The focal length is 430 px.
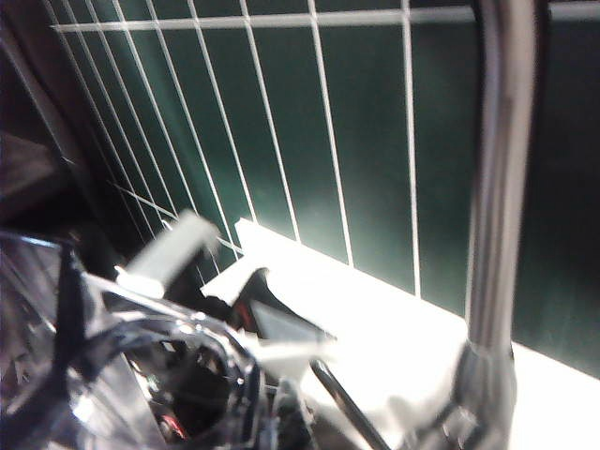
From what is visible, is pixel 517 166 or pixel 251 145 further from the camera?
pixel 251 145

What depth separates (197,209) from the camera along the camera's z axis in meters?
0.643

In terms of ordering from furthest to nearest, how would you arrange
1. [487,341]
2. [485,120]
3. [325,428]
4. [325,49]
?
[325,428]
[325,49]
[487,341]
[485,120]

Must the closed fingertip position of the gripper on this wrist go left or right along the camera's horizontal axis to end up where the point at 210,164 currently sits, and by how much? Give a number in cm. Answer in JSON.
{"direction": "left", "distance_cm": 11.1}

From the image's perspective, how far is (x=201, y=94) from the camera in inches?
18.39

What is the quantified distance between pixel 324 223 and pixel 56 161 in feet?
2.477

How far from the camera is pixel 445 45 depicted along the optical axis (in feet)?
0.814

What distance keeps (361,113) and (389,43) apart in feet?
0.191

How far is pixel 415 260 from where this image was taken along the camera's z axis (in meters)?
0.361

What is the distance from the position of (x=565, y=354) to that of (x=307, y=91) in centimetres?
27.5

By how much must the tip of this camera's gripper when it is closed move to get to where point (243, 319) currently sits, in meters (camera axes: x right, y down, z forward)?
(-0.037, 0.033, 0.217)

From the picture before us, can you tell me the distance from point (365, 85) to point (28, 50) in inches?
31.22

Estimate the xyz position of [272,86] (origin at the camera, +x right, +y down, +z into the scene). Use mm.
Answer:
(-29, -121, 377)

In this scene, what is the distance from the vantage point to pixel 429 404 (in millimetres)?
362

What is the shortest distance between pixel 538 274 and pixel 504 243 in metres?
0.120

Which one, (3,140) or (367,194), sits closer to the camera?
(367,194)

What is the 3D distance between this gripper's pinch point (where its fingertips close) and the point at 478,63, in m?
0.133

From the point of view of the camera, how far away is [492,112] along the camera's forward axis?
0.159 metres

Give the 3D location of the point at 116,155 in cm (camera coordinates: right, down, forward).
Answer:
(-34.1, -12.4, 77.3)

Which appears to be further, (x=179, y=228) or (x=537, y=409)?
(x=537, y=409)

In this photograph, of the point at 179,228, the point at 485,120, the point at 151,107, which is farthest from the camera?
the point at 151,107

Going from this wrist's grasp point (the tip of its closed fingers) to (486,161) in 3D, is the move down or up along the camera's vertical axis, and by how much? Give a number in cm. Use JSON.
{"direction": "up", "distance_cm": 6.2}

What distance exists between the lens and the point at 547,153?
0.240 meters

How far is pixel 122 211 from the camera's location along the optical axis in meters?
0.927

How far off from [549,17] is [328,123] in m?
0.221

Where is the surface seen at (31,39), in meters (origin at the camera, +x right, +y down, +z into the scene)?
(-0.497, -0.333, 0.772)

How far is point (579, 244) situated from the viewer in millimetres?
254
